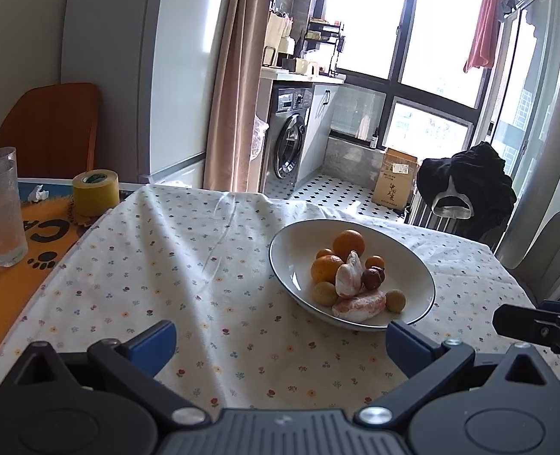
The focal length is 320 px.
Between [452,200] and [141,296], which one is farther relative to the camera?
[452,200]

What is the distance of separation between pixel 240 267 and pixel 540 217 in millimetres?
1330

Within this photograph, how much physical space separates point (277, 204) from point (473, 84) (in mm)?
2613

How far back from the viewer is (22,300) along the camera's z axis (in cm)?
26.8

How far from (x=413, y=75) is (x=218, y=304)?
277.2 centimetres

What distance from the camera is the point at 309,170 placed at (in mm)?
2617

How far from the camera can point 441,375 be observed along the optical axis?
0.069 m

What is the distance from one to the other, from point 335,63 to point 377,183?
3.707 feet

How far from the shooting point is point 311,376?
10.49 inches

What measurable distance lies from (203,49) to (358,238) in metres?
0.941

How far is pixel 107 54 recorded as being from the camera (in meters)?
0.828

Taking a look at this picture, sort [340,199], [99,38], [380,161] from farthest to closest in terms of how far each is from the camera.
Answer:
[380,161], [340,199], [99,38]

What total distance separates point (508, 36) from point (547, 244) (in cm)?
158.7

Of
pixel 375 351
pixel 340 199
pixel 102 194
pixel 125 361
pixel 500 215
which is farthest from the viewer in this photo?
pixel 340 199

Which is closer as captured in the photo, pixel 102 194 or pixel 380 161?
pixel 102 194

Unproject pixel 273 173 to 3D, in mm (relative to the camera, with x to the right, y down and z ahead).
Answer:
(-42, -330, 1914)

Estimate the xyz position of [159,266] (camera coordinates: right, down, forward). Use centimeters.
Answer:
(-14.2, 4.5, 35.6)

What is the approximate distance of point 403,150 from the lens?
2.720 meters

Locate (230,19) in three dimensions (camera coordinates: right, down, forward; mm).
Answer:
(-186, -793, 1012)

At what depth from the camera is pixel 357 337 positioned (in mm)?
318

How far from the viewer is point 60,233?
1.282ft

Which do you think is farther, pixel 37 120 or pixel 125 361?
pixel 37 120

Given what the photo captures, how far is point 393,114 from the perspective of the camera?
2.631m
